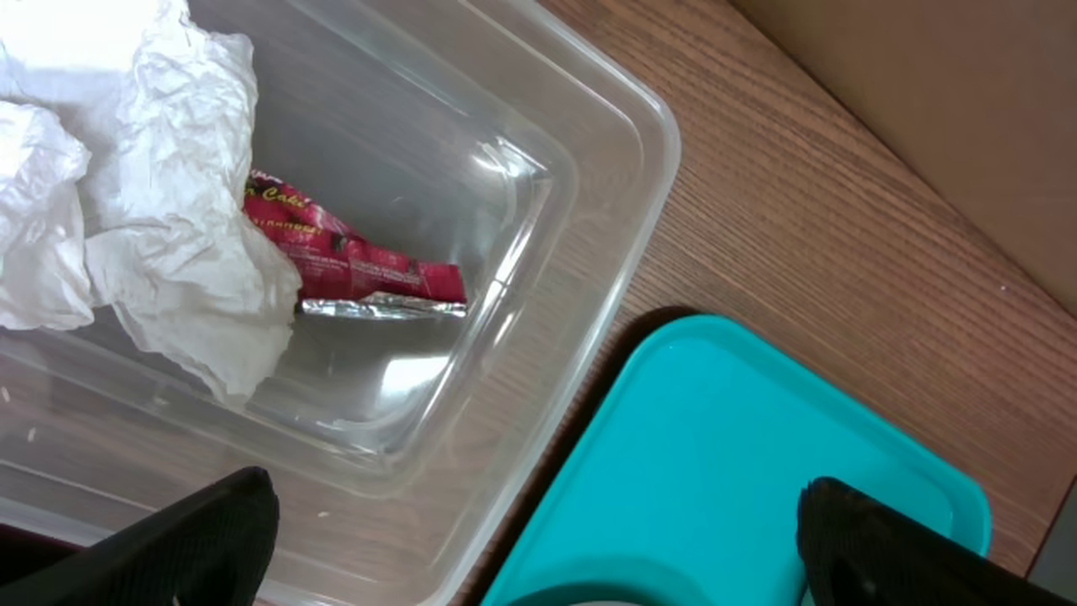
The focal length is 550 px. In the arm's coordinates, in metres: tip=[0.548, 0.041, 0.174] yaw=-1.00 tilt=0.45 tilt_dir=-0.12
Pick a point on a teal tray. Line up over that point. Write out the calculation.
Teal tray: at (663, 522)
Going straight down, the gripper lands at: (431, 335)
Error right in the picture ≈ 0.128 m
Error up in the picture ≈ -0.114 m
Picture right, in the arm's axes = (cos(yaw), sin(yaw)) = (cos(-1.00), sin(-1.00)) = (0.540, -0.841)
Picture up, in the arm's axes = (-sin(yaw), cos(yaw)) = (0.841, 0.540)
Move = error right × picture right + error up × picture up = 0.128 × (0.540, -0.841) + (-0.114) × (0.841, 0.540) = (-0.027, -0.169) m
Target = tip + move = (0.548, 0.041) + (-0.027, -0.169) = (0.521, -0.128) m
Distance to move = √((-0.027)² + (-0.169)²) = 0.171 m
Lined up to begin with (within 0.02 m)? 0.171 ≥ 0.02, so no
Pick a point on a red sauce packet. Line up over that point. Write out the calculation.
Red sauce packet: at (364, 280)
Going straight down, the gripper lands at: (431, 335)
Error right in the picture ≈ -0.029 m
Error up in the picture ≈ 0.028 m
Picture right, in the arm's axes = (cos(yaw), sin(yaw)) = (cos(-1.00), sin(-1.00)) = (0.540, -0.841)
Picture up, in the arm's axes = (-sin(yaw), cos(yaw)) = (0.841, 0.540)
Move = error right × picture right + error up × picture up = -0.029 × (0.540, -0.841) + 0.028 × (0.841, 0.540) = (0.008, 0.040) m
Target = tip + move = (0.548, 0.041) + (0.008, 0.040) = (0.556, 0.081) m
Distance to move = √(0.008² + 0.040²) = 0.041 m
Lined up to begin with (within 0.02 m)? 0.041 ≥ 0.02, so no
